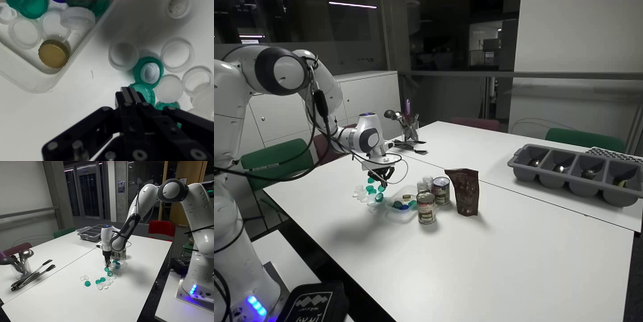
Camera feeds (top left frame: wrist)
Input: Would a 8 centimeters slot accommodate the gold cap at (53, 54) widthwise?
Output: yes
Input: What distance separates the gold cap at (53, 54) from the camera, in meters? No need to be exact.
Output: 0.20 meters
